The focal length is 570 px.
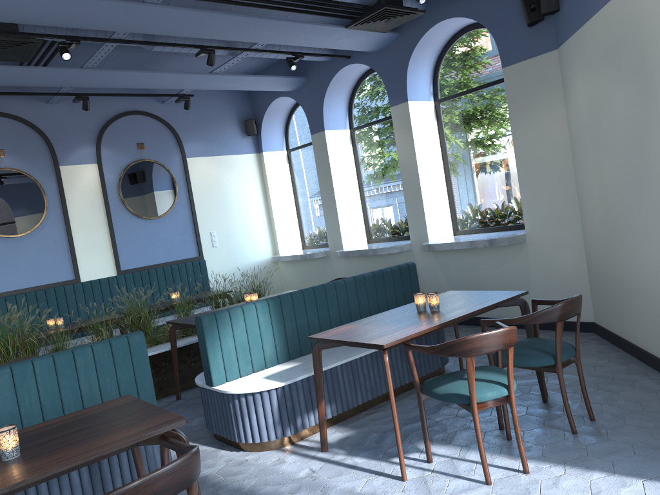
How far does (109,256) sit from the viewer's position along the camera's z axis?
7.73 m

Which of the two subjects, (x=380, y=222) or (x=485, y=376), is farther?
(x=380, y=222)

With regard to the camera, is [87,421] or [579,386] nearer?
[87,421]

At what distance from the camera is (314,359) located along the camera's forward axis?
3638mm

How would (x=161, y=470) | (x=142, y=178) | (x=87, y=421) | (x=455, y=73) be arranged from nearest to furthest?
1. (x=161, y=470)
2. (x=87, y=421)
3. (x=455, y=73)
4. (x=142, y=178)

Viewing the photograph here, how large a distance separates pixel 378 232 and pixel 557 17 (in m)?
3.83

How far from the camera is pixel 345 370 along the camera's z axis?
4154mm

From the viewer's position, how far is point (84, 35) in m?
5.59

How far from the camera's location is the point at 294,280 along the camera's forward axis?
9.13 metres

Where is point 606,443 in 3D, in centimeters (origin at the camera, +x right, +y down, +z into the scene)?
(154, 109, 318)

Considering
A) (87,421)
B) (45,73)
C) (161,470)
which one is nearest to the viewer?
(161,470)

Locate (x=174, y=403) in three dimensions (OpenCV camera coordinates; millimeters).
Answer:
(-1450, 1450, 5326)

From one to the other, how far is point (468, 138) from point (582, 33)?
7.32 ft

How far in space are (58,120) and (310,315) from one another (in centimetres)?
497

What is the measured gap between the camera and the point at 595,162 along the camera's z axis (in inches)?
188

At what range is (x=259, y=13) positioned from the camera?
6.55m

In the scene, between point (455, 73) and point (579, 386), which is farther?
point (455, 73)

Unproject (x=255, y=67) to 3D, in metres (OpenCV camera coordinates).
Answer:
(-1.14, -2.74, 8.74)

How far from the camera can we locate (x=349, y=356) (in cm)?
422

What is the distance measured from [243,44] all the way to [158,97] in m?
2.21

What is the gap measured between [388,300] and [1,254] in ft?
16.0

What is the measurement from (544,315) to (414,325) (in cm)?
75

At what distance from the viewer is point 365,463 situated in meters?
3.42
